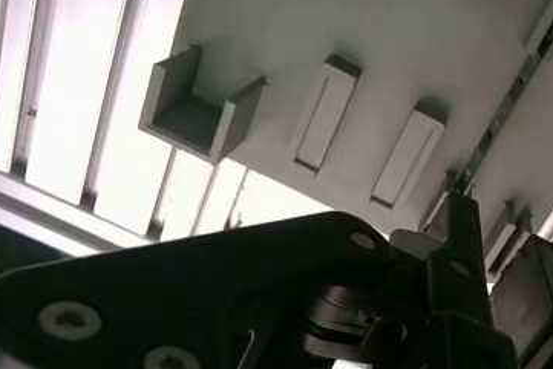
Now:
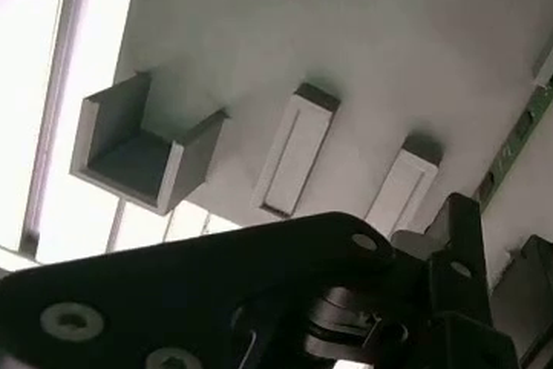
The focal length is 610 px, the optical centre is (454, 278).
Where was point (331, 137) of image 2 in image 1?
[354, 100]
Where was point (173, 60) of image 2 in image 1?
[222, 35]
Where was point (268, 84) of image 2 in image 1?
[302, 56]
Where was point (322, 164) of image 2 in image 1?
[346, 124]
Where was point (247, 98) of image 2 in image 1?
[282, 69]
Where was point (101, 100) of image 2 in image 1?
[167, 66]
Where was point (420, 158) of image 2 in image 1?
[429, 118]
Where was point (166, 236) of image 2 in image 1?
[207, 191]
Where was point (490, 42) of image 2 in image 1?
[488, 19]
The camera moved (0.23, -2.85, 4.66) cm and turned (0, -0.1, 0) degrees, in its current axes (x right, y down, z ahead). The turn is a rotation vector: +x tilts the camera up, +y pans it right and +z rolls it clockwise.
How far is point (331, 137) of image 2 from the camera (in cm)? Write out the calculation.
Match in image 1: (354, 100)
Lens distortion: small
Corrected for the turn = (354, 100) rotated by (0, 0.1, 0) degrees = (355, 100)
Parallax in y = 100 - 137 = -37 px
Pixels from centre = 100 - 278 = -178 px
Depth = (focal length * move down - pixels from centre * move ahead) / parallax = (610 * (-2.85) - (-178) * 4.66) / (-37) = (-1738.5 - (-829.48)) / (-37) = -909.02 / (-37) = 24.6 cm
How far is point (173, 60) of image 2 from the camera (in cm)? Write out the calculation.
Match in image 1: (222, 35)
Lens distortion: small
Corrected for the turn = (222, 35) rotated by (0, 0.1, 0) degrees = (223, 35)
Parallax in x = 223 - 173 = 50 px
Pixels from centre = 223 - 454 = -231 px
Depth = (focal length * move right - pixels from centre * move ahead) / parallax = (610 * 0.23 - (-231) * 4.66) / 50 = (140.3 - (-1076.46)) / 50 = 1216.76 / 50 = 24.3 cm
